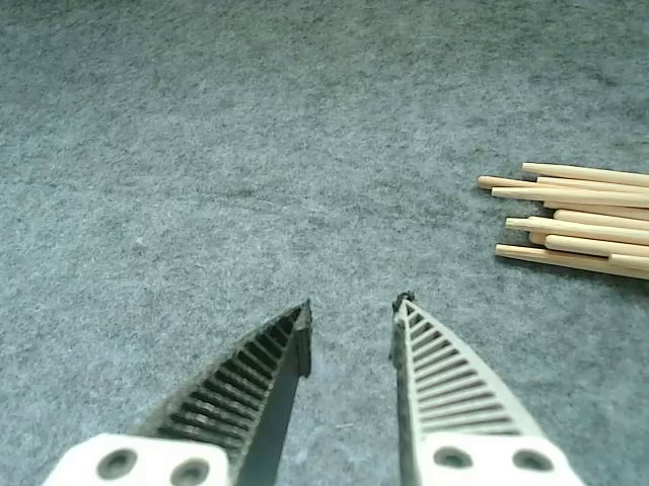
<question>What's the camera's distance to the surface at (590, 83)?</question>
<answer>Estimated at 0.218 m.</answer>
<question>How far is the surface at (276, 165) to the surface at (393, 89)?</question>
<answer>Roughly 0.074 m.</answer>
<question>Who's farther from the camera here, the surface at (228, 447) or the surface at (456, 144)?</question>
<answer>That would be the surface at (456, 144).</answer>
<question>whats closer to the camera the surface at (600, 466) or the surface at (393, 89)</question>
<answer>Should be the surface at (600, 466).</answer>
<question>Can you tell how far the surface at (45, 216) is from the camera?</question>
<answer>Somewhere near 0.247 m.</answer>
